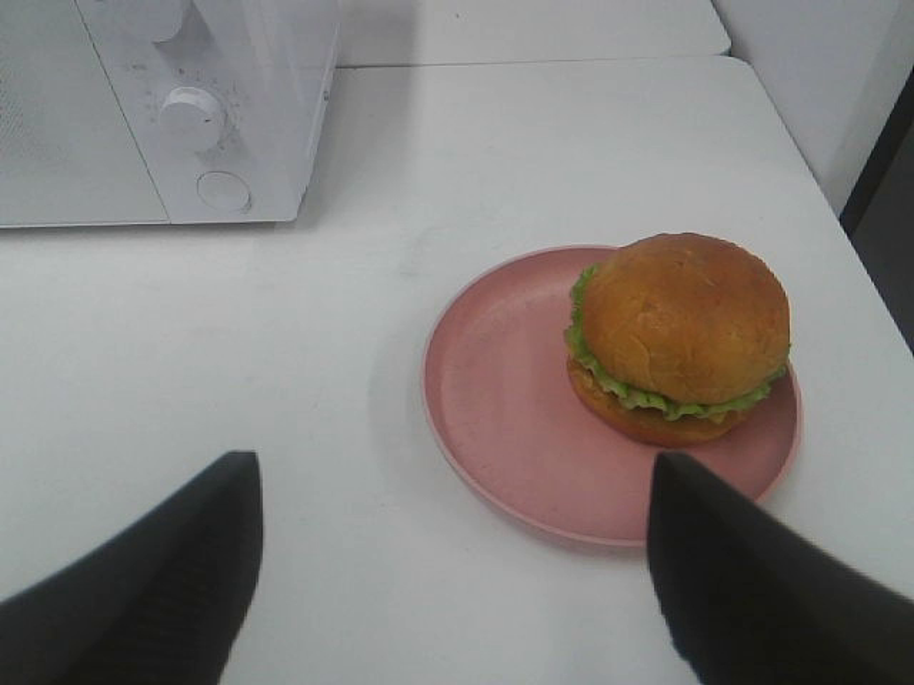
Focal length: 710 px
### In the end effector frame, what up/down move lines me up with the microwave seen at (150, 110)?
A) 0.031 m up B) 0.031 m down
A)

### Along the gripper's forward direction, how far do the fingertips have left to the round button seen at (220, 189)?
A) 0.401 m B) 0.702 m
A)

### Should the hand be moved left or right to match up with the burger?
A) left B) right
B)

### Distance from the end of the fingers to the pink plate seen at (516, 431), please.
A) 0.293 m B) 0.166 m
A)

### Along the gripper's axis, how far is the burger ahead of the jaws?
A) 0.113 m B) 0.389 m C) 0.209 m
C)

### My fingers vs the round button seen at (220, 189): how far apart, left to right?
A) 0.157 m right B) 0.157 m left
B)

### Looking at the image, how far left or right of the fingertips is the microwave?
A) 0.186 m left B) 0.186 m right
A)

